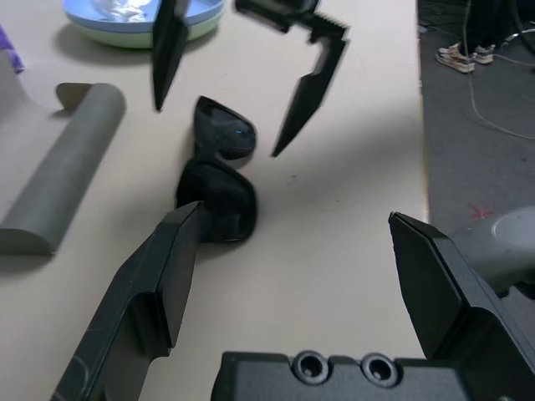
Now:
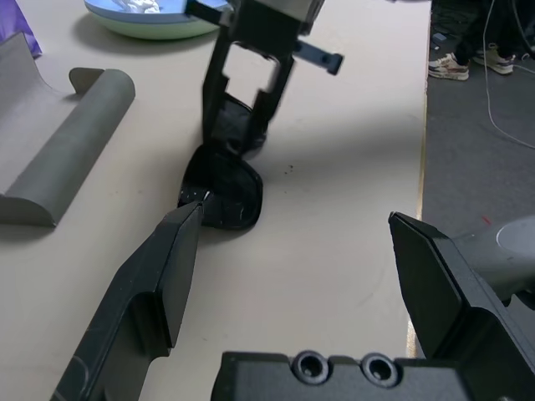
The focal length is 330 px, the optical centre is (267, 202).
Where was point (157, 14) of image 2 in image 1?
[142, 23]
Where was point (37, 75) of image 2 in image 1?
[21, 92]
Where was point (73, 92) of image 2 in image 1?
[60, 108]
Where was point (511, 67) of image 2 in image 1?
[491, 56]
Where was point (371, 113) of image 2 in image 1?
[368, 115]
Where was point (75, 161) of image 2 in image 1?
[70, 184]
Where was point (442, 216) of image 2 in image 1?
[433, 208]
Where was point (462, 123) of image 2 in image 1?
[447, 114]
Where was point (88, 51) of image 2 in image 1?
[72, 63]
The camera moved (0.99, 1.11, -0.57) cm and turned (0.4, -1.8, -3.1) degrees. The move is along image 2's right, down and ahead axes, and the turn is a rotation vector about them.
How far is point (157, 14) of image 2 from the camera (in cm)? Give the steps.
In image 1: (142, 23)
Lens distortion: small
Corrected for the turn = (142, 23) rotated by (-0.4, 1.8, 3.1) degrees = (164, 22)
Parallax in y = 22 − 14 = 8 px, too small to triangulate
Estimated depth ≈ 35.6 cm
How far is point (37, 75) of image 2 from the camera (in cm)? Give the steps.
In image 1: (21, 92)
Lens distortion: small
Corrected for the turn = (21, 92) rotated by (-0.4, 1.8, 3.1) degrees = (43, 84)
Parallax in y = 84 − 75 = 9 px, too small to triangulate
Estimated depth ≈ 30.5 cm
